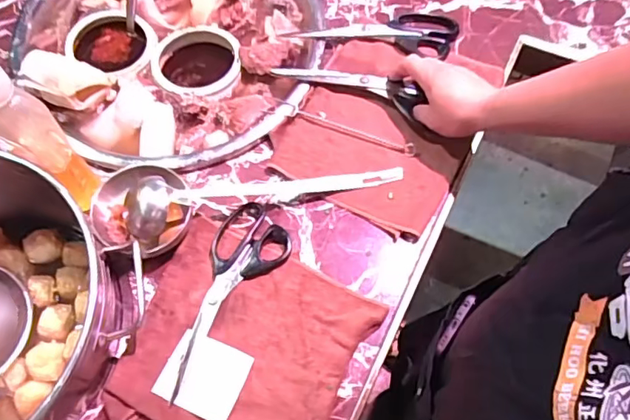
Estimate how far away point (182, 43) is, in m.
0.717
